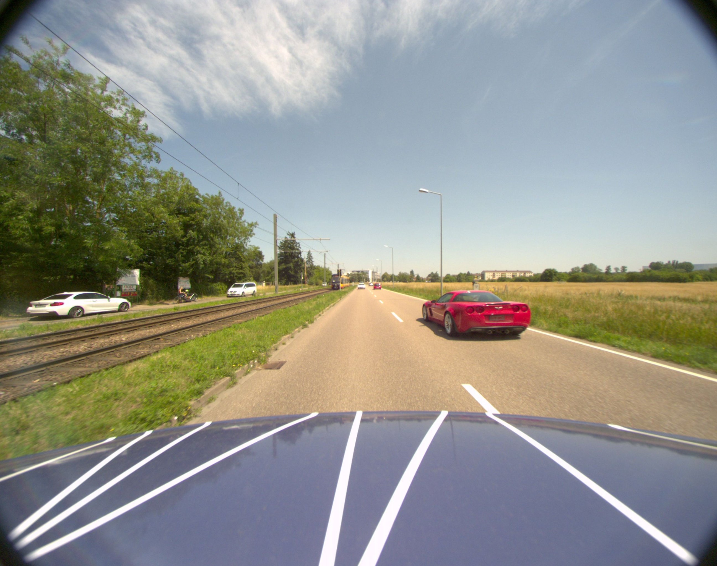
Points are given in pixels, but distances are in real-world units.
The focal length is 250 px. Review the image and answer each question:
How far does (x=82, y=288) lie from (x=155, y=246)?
661 cm

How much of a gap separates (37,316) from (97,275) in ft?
16.8

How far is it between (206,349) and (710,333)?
33.6 feet

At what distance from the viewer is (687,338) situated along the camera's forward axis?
531cm

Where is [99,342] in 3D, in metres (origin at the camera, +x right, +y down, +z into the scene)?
(-8.18, 1.77, 7.90)

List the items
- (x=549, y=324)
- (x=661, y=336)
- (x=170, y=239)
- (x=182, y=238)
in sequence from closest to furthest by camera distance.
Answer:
(x=549, y=324), (x=661, y=336), (x=170, y=239), (x=182, y=238)

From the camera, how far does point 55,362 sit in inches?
229

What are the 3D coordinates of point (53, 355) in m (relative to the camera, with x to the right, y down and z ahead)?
(-7.93, 1.80, 6.51)

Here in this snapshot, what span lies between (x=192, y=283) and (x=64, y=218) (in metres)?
15.7

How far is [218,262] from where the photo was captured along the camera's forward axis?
111 ft

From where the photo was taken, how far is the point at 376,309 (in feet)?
48.9

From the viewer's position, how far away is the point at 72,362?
18.1ft

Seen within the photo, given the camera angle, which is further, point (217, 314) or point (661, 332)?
point (217, 314)

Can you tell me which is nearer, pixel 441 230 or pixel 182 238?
pixel 441 230

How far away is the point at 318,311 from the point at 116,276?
53.4 feet

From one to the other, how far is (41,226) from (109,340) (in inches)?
398

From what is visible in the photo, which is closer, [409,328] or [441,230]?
[409,328]

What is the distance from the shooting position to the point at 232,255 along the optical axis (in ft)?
118

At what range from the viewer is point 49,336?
867 cm

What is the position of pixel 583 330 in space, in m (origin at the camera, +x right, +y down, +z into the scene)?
(6.37, 1.27, 7.17)

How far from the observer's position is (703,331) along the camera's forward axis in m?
5.10

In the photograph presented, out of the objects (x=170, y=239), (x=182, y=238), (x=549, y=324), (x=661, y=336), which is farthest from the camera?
(x=182, y=238)

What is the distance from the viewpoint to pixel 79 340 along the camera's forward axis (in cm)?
835
